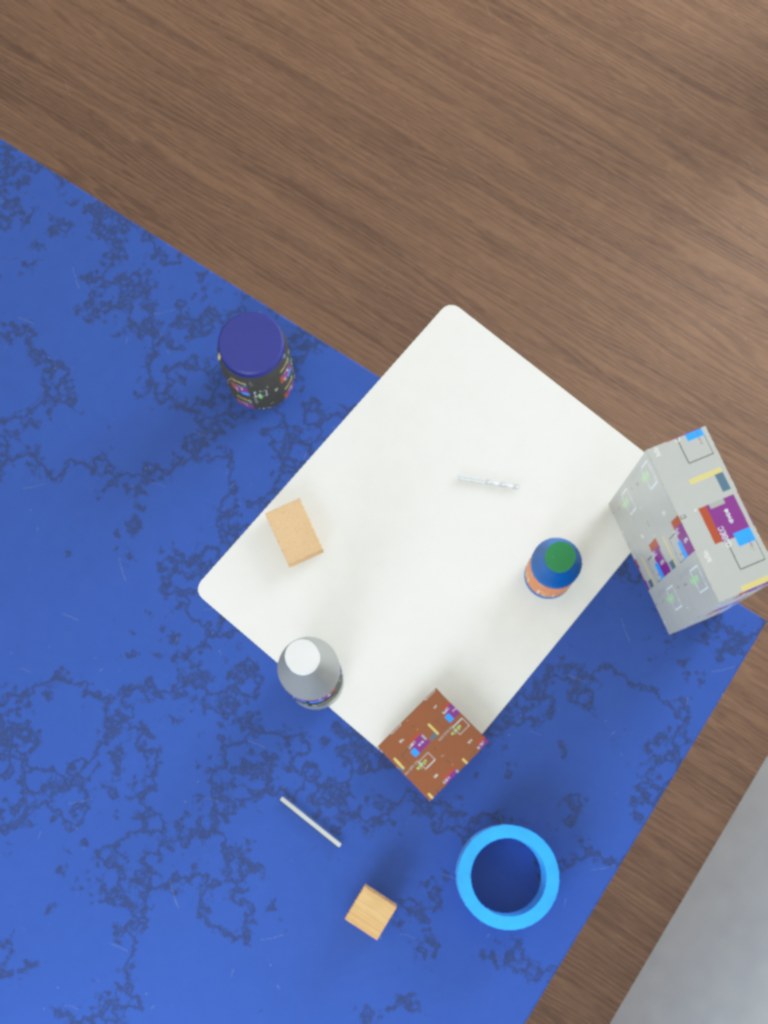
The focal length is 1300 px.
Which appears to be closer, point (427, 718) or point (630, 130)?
point (427, 718)

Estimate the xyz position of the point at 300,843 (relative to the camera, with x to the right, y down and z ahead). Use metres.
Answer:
(-0.087, 0.345, 1.355)

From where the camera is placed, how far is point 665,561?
130.4 centimetres

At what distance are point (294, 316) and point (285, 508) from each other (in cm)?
82.9

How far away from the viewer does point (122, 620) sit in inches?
55.45

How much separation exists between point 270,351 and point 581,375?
3.002 ft

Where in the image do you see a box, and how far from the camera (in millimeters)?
(689, 531), 1203 millimeters

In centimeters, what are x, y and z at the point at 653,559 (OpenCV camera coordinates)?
(27.8, 4.9, 134.4)

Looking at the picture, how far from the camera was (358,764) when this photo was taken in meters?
1.373

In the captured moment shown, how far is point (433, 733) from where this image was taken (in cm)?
135.3

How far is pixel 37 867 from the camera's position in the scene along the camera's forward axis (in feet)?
4.432

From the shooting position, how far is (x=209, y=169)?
2.237 metres

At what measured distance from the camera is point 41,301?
1.492 m

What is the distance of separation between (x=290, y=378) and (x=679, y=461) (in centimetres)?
44.6

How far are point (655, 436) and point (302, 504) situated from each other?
89.5cm

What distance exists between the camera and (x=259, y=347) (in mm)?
1353

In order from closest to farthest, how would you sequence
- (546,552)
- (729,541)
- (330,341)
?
(729,541), (546,552), (330,341)

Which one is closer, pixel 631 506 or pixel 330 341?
pixel 631 506
